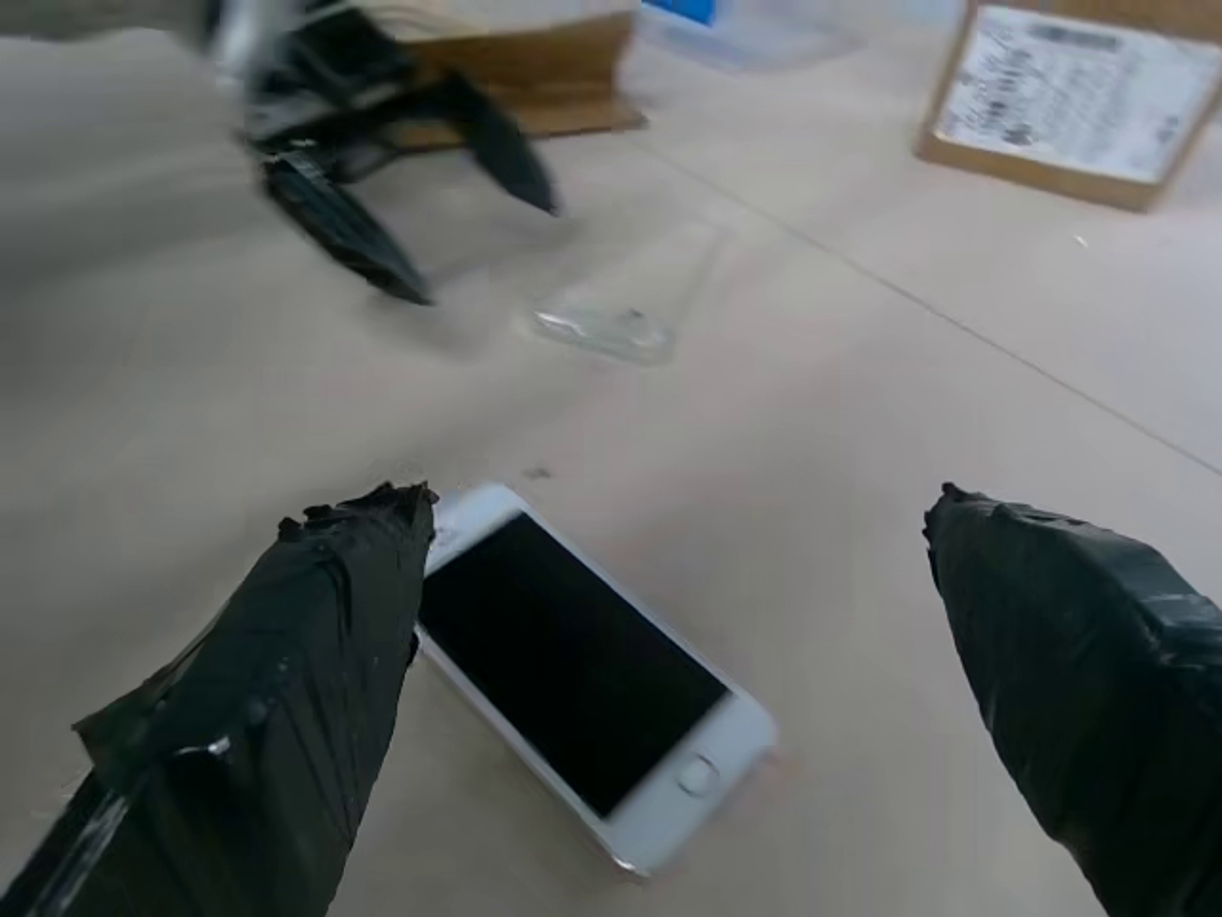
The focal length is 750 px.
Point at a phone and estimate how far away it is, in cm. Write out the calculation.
Position in the image: (590, 671)
Edge pixels: (504, 738), (628, 598)
Size in the image = √((628 - 504)² + (738 - 598)²) = 187 px
Physical size ≈ 5.4 cm
Depth = focal length × physical size / size in the image = 750 × 5.4 / 187 = 21.7 cm
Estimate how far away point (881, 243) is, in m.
0.384
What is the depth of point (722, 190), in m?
0.413
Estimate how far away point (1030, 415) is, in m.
0.292
